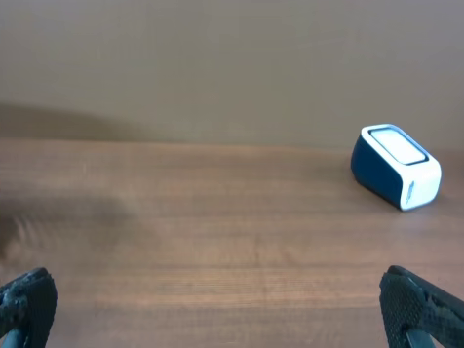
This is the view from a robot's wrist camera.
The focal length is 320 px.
the scanner at x=397, y=167 left-right relation to gripper = Right.
the scanner at x=397, y=167 depth along approach from the fingertips = 13.2 inches.
